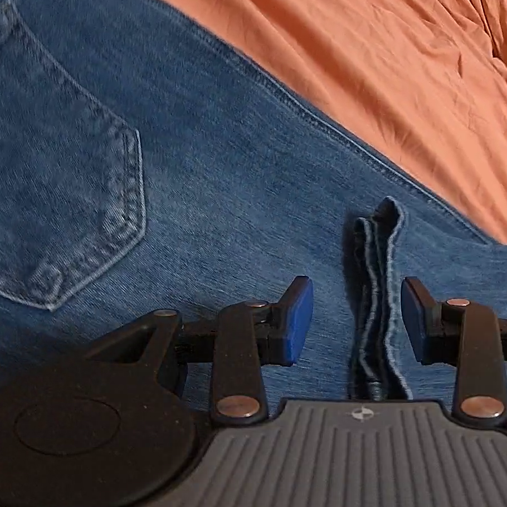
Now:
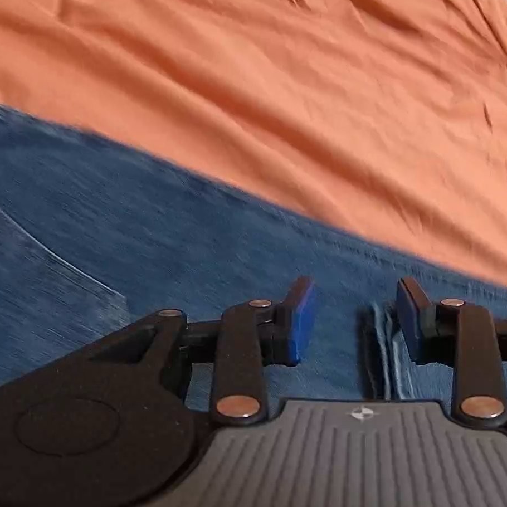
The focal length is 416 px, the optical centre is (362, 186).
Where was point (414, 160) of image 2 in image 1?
[395, 82]
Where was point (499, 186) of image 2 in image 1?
[461, 127]
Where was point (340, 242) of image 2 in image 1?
[332, 131]
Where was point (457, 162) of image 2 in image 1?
[430, 96]
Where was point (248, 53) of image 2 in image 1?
out of view
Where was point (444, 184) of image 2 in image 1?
[417, 110]
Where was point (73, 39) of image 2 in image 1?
out of view
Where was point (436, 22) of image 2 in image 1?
out of view
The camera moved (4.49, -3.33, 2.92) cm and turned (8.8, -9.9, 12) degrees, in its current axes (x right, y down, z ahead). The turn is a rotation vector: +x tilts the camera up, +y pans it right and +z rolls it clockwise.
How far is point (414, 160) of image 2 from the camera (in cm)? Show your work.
Match in image 1: (395, 82)
Lens distortion: small
Corrected for the turn = (395, 82) rotated by (-8.8, 9.9, -12) degrees = (451, 134)
Disparity in x = 451 - 414 = 37 px
Pixels from centre = 451 - 362 = 89 px
Depth = (focal length * move right - pixels from centre * move ahead) / disparity = (416 * 4.49 - 89 * 2.92) / 37 = (1867.84 - 259.88) / 37 = 1607.96 / 37 = 43.5 cm
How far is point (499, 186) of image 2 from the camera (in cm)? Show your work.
Match in image 1: (461, 127)
Lens distortion: too large to triangulate
Estimated depth: about 48.6 cm
